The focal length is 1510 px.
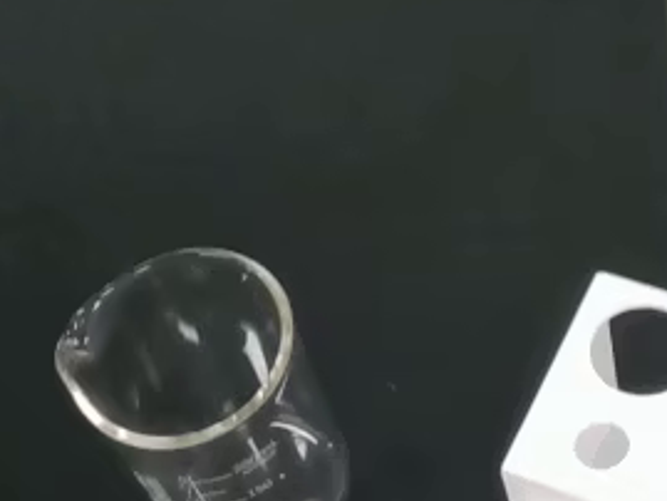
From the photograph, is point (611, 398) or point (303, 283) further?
point (303, 283)

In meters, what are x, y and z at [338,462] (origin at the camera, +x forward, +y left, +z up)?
(0.512, -0.002, -0.072)

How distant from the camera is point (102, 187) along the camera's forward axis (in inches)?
24.82

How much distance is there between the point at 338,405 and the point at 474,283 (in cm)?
6.9

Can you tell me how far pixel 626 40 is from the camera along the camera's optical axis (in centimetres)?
61.8

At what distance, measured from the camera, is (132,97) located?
65.7 cm

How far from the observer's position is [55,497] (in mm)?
551

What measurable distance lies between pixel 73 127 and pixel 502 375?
22.6 cm

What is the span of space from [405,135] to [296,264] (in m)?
0.073

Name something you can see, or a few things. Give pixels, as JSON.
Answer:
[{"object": "empty glass beaker", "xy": [209, 410]}]

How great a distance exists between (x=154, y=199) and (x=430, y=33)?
0.136 metres

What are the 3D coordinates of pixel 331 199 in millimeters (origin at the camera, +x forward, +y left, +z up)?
(602, 1, 20)

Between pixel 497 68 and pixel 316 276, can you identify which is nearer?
pixel 316 276

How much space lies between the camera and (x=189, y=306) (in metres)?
0.491

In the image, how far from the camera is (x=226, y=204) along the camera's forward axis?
2.007 ft

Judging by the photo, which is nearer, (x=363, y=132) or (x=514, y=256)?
(x=514, y=256)

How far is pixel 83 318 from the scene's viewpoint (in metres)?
0.476

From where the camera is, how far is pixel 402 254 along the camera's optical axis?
58.0 centimetres
